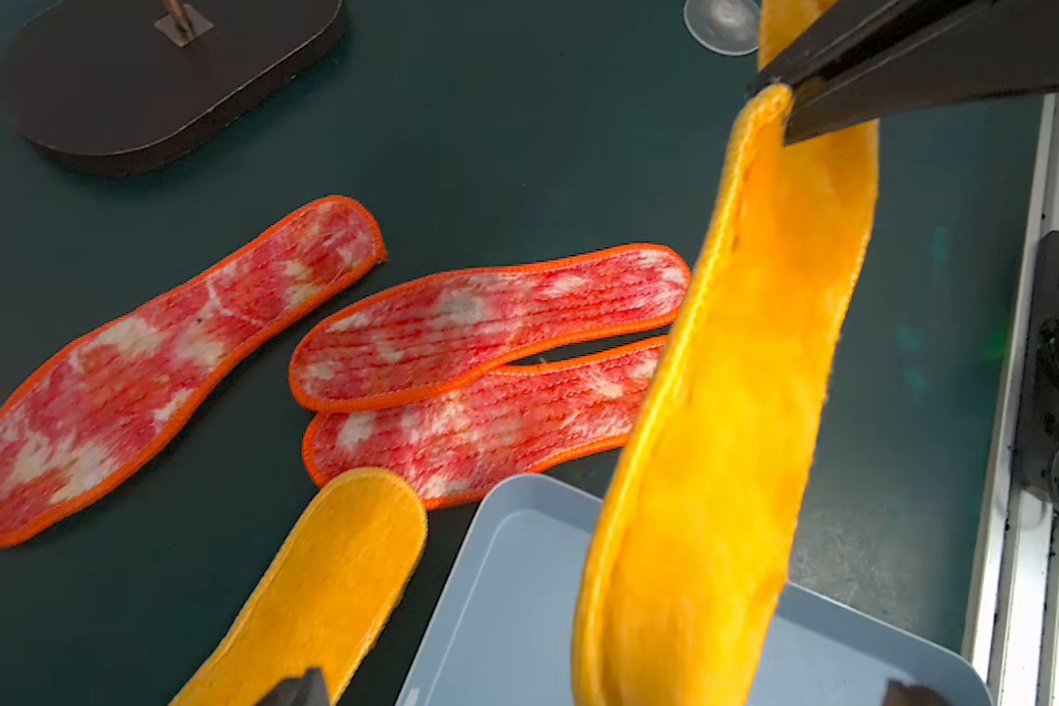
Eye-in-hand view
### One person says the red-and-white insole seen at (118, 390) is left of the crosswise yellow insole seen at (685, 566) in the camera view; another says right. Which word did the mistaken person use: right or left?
right

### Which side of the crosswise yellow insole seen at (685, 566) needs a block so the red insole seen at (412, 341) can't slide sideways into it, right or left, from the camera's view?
left

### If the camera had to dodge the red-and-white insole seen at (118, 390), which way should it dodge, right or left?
right

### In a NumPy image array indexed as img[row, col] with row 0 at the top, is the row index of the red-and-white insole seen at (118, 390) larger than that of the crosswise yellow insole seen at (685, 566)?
no

